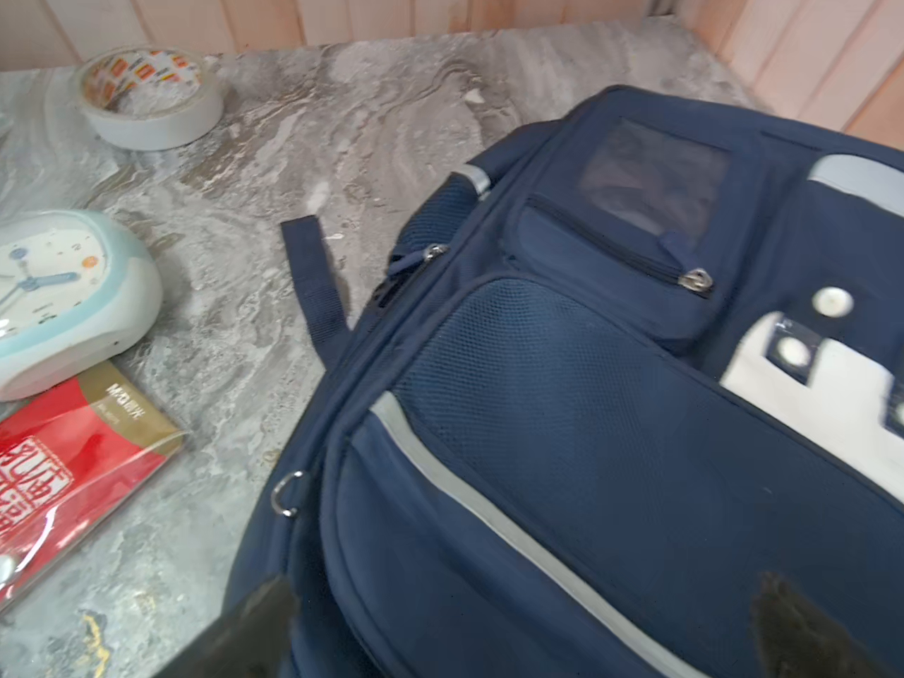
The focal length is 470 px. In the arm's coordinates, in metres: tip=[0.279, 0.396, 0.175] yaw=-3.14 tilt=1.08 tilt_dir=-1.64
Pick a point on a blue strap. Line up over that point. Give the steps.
Blue strap: pixel (308, 258)
Going straight down, the gripper lands at: (479, 633)
Error right in the image ≈ -0.120 m
Error up in the image ≈ 0.211 m
Image right, in the arm's axes = (cos(yaw), sin(yaw)) = (cos(-3.14), sin(-3.14)) = (-1.000, -0.002)
Image up, in the arm's axes = (-sin(yaw), cos(yaw)) = (0.002, -1.000)
Move = error right * image right + error up * image up = -0.120 * (-1.000, -0.002) + 0.211 * (0.002, -1.000) = (0.120, -0.211) m
Target = tip + move = (0.279, 0.396) + (0.120, -0.211) = (0.399, 0.185) m
Distance to move = sqrt(0.120^2 + (-0.211)^2) = 0.243 m
Lined up before moving (within 0.02 m)? 0.243 >= 0.02, so no
